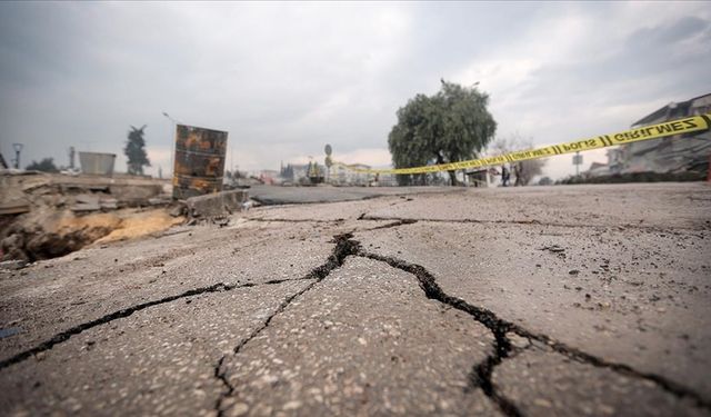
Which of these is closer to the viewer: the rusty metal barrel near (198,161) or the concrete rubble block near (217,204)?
Closer: the concrete rubble block

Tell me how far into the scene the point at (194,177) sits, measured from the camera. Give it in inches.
About 177.4 inches from the camera.

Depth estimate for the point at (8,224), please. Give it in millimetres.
It's roughly 4370 millimetres from the lens.

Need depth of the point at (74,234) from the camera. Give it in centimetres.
It's about 401.5 centimetres away.

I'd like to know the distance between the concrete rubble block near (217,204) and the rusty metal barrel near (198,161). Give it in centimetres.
Straight line: 123.1 centimetres.

